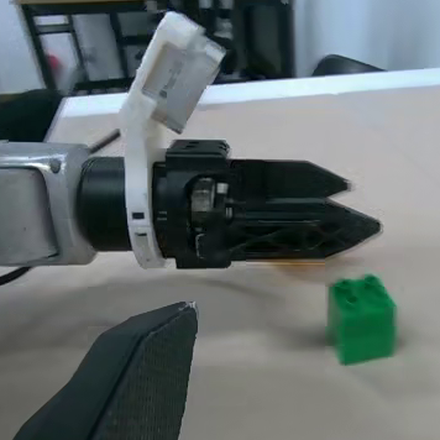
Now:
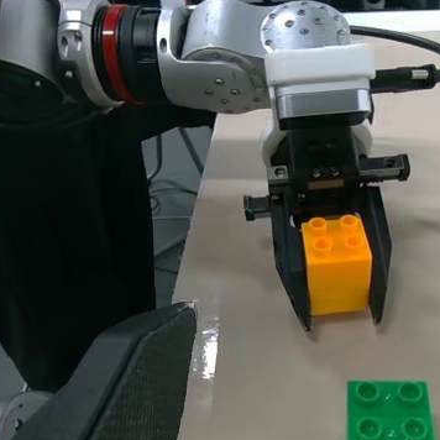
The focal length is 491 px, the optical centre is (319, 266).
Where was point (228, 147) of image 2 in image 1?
hidden
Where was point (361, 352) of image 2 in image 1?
hidden
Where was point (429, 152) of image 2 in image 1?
hidden
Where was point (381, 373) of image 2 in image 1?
hidden
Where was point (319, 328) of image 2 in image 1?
hidden
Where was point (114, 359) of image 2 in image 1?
on the gripper
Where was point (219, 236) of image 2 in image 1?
out of view
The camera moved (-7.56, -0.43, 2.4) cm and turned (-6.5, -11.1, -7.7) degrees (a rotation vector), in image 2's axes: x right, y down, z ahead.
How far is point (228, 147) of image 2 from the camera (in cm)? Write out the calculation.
Same point in image 1: hidden, so can't triangulate
Depth by eye ~ 40.8 cm
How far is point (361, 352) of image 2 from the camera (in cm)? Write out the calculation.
Same point in image 1: hidden, so can't triangulate
Depth by eye ~ 23.8 cm
